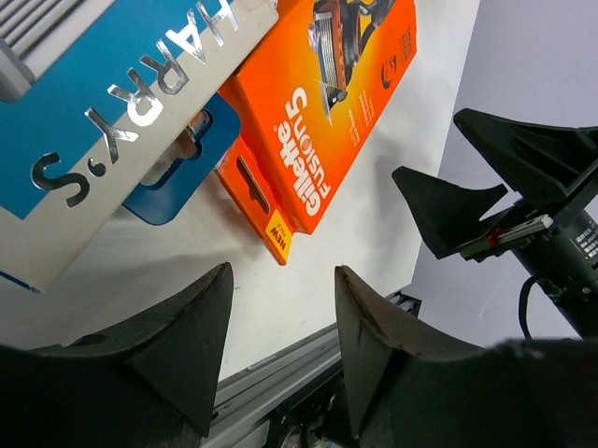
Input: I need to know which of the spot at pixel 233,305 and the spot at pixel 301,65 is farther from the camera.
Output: I'd go with the spot at pixel 233,305.
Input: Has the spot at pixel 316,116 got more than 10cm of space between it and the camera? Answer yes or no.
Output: Yes.
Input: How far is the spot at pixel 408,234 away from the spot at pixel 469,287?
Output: Approximately 18.0cm.
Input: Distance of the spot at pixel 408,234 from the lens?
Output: Maybe 48.0cm.
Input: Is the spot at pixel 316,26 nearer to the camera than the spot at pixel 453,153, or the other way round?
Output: The spot at pixel 316,26, by the look of it.
